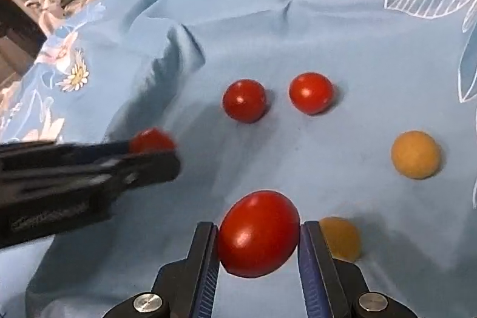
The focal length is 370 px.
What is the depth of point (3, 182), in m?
0.130
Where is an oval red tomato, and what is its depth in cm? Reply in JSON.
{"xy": [258, 238], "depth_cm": 10.9}
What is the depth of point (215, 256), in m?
0.107
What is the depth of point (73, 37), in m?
0.463
